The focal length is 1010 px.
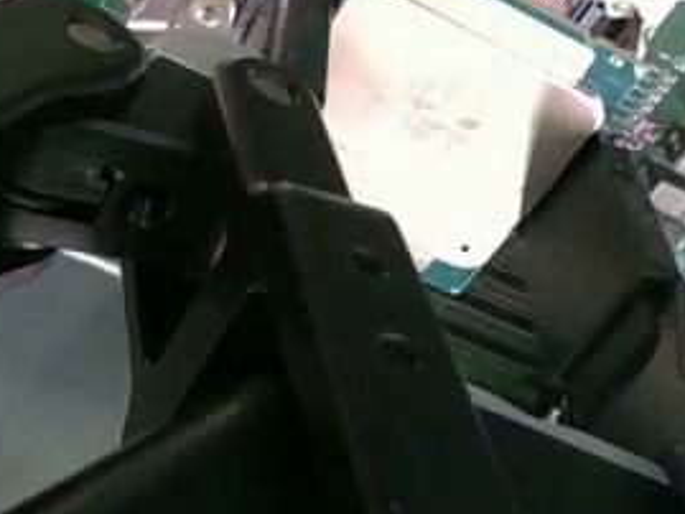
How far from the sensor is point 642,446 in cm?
10.5

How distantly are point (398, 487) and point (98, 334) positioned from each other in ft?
0.532

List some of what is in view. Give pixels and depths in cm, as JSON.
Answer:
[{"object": "cpu", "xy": [449, 97], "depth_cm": 14.8}]

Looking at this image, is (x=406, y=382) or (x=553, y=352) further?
(x=553, y=352)

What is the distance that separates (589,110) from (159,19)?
0.275 feet

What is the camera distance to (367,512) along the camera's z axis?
0.065m

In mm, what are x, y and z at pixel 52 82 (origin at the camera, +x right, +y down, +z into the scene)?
(-27, -16, 94)

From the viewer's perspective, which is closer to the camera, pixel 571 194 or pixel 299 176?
pixel 299 176

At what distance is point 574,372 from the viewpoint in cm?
13.1

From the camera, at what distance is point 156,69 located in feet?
0.372

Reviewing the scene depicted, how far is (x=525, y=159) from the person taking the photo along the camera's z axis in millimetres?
156

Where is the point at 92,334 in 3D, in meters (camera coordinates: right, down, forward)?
(-0.053, 0.016, 0.219)

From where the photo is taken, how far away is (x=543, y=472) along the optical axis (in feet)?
0.284

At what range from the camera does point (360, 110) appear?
0.485 ft

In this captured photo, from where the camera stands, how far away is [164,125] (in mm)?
105

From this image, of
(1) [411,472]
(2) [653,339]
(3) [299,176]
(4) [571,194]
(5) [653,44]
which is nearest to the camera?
(1) [411,472]

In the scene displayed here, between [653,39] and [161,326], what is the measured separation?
129 millimetres

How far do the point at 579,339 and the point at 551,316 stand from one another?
0.010 meters
